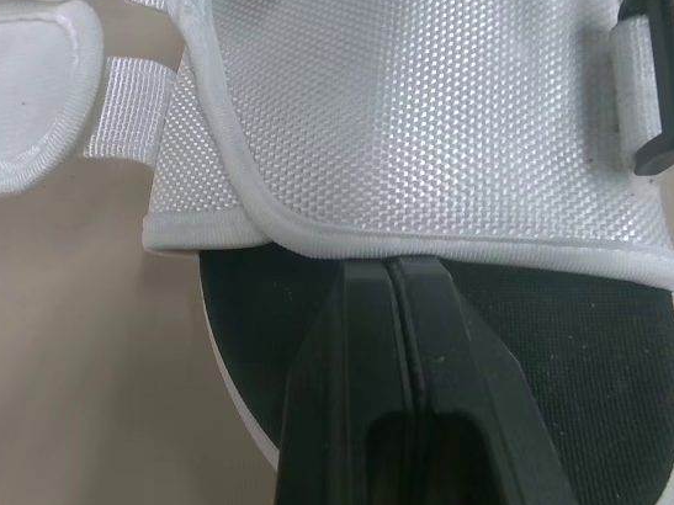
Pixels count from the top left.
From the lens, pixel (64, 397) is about thirteen centimetres away.
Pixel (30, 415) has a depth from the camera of thirteen centimetres.
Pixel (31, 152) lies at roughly eleven centimetres from the camera.
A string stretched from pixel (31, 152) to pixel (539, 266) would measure twelve centimetres.
